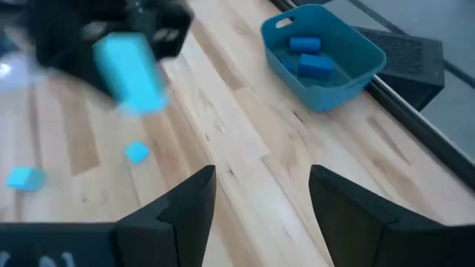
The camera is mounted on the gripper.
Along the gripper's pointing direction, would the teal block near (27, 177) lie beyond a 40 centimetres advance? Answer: no
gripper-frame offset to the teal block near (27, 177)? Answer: The hand-frame displacement from the fingertips to the teal block near (27, 177) is 347 millimetres left, 138 millimetres down and 226 millimetres forward.
